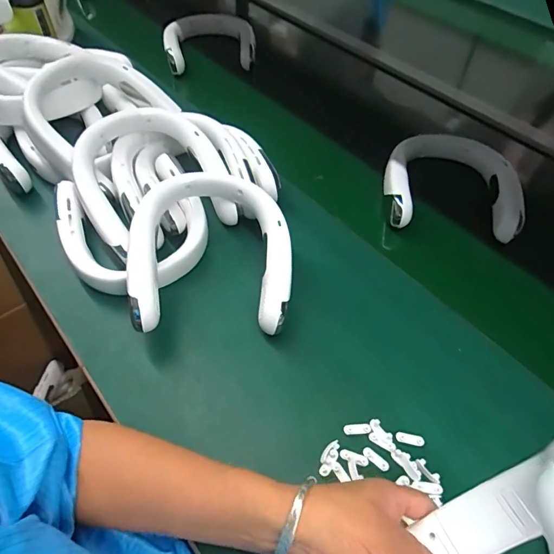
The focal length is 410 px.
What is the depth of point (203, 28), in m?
0.846
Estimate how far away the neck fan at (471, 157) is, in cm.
62.3
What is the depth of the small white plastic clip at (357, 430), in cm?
42.9
